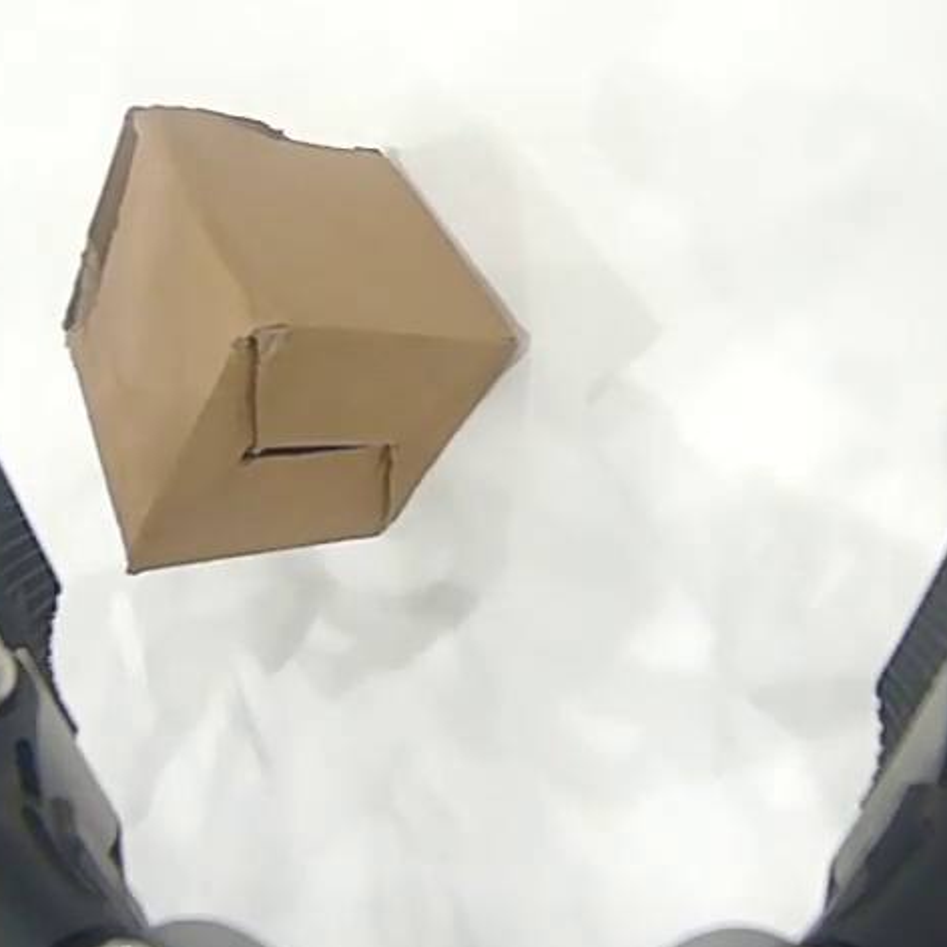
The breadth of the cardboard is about 10.9 centimeters.
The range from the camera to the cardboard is 19.9 centimeters.
